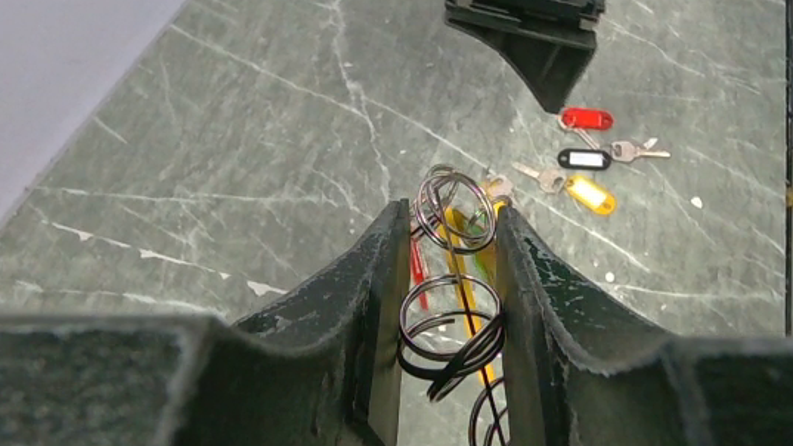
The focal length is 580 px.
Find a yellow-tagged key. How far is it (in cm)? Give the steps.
Pixel: (597, 198)
Endpoints: (567, 179), (612, 210)
Span in the image = √((612 - 567)² + (210 - 179)²) = 55 px
Real span ≈ 4.8 cm
Depth = focal length × real span / span in the image = 580 × 4.8 / 55 = 50.6 cm
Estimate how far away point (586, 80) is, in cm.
59.7
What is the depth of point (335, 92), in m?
0.622
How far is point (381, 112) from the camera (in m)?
0.599
